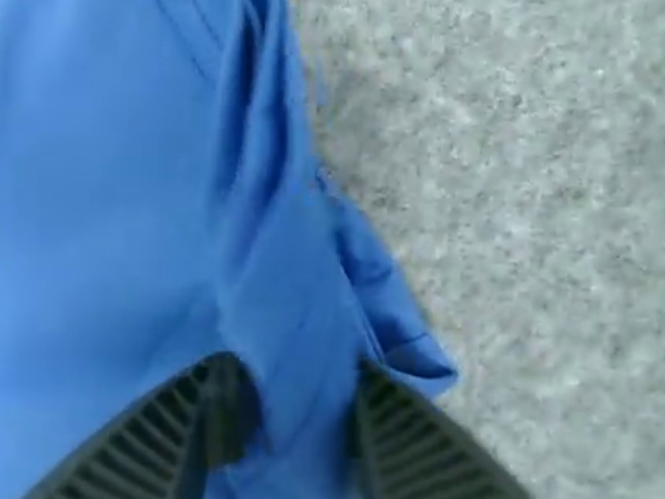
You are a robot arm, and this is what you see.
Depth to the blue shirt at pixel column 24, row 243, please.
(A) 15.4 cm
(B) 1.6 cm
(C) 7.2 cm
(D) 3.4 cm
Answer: A
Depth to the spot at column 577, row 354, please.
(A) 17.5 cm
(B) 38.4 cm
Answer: A
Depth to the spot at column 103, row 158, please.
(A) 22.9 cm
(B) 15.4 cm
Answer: B
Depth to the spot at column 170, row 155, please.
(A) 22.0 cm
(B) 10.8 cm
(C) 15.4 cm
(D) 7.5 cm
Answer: C
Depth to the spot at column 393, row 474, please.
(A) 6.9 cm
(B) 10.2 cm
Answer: B
